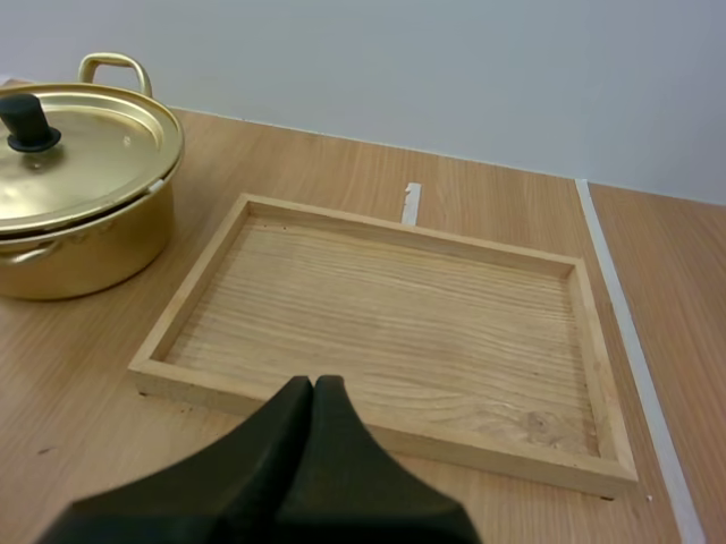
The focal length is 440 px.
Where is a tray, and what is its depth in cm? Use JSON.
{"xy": [465, 342], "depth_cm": 27.7}
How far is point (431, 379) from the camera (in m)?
0.26
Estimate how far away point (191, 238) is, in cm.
32.9
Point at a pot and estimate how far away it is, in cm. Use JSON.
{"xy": [92, 152], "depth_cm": 27.1}
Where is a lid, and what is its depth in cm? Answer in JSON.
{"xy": [111, 141], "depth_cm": 28.4}
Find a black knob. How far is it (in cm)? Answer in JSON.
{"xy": [20, 112], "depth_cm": 24.6}
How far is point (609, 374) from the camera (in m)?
0.25
